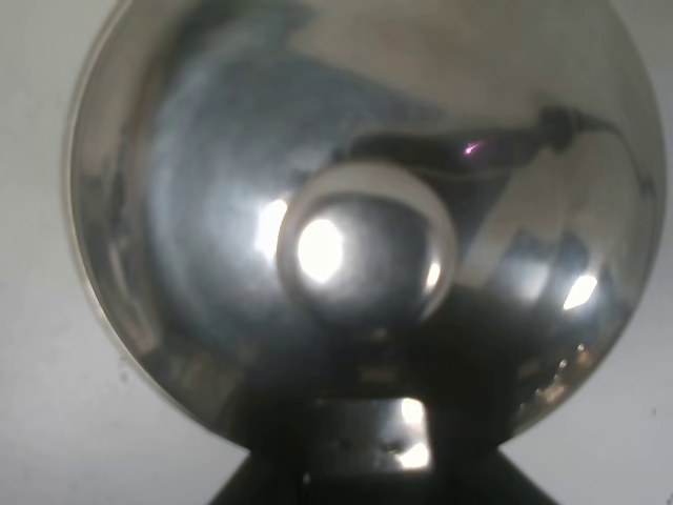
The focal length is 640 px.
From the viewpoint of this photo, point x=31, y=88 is 185 millimetres away.
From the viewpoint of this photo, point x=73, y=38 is 182 millimetres away.
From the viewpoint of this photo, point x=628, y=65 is 189 millimetres away.
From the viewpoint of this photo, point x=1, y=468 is 200 millimetres away.
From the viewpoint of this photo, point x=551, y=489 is 207 millimetres away.
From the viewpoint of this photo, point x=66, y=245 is 191 millimetres away.
